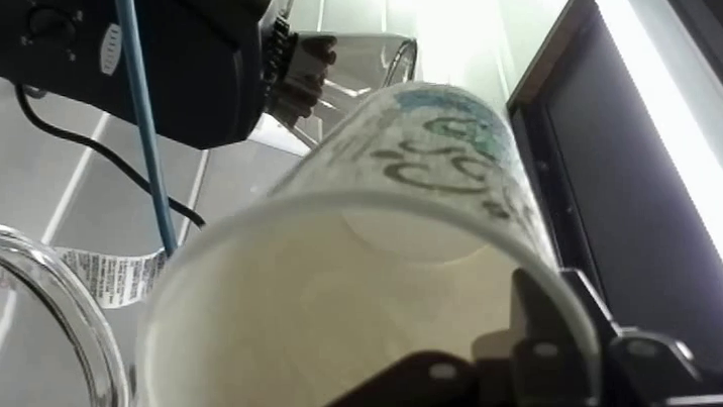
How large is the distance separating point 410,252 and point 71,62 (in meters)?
0.435

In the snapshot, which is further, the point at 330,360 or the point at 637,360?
the point at 330,360

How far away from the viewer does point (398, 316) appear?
21.3 cm

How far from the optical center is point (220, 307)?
177 mm

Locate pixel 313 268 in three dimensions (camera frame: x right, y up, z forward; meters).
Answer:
(-0.013, -0.018, 0.209)

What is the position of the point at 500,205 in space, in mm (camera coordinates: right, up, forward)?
(27, 0, 142)

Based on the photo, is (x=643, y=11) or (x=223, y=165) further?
(x=223, y=165)

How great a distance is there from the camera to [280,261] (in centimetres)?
20.0

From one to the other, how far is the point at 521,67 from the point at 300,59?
0.604 m

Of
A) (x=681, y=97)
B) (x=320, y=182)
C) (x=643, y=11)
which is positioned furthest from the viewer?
(x=643, y=11)

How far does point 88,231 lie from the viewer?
0.663m

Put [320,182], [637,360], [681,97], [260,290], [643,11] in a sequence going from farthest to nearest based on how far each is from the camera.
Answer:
[643,11]
[681,97]
[260,290]
[320,182]
[637,360]

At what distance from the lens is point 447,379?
0.379 feet

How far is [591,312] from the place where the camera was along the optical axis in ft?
0.458

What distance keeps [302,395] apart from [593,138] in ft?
2.480

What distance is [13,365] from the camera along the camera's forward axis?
54.8 cm

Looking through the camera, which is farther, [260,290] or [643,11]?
[643,11]

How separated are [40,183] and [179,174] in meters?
0.167

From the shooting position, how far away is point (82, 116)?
28.08 inches

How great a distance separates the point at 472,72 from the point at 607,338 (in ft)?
3.402

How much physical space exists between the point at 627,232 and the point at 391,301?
23.60 inches

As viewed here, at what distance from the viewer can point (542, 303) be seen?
0.144m

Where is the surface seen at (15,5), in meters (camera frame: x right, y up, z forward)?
(-0.242, 0.139, 0.548)
